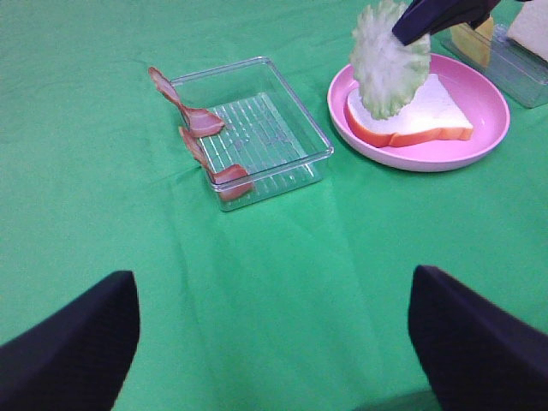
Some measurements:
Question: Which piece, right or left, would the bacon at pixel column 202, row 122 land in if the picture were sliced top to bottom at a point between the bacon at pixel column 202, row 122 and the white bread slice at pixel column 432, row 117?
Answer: Left

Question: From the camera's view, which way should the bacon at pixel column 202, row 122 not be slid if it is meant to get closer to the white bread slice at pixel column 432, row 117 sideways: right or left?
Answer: Left

